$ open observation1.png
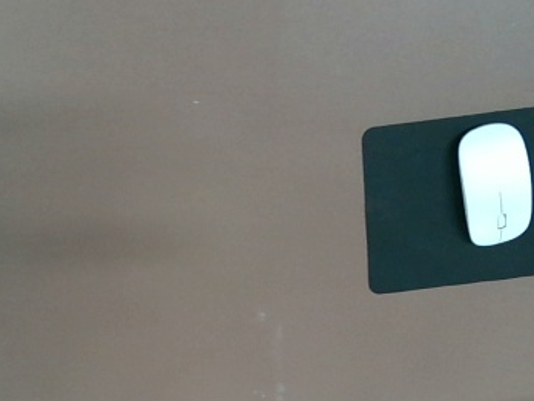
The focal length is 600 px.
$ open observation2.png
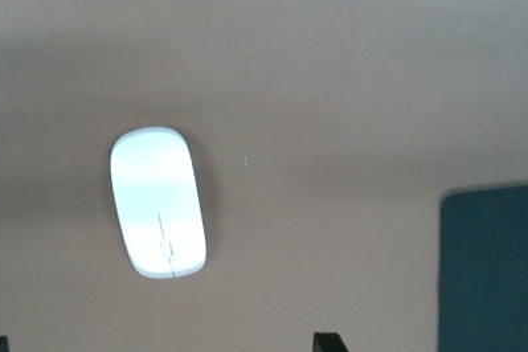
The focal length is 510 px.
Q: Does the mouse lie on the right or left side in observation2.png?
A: Left.
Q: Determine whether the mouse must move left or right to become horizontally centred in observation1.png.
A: Left.
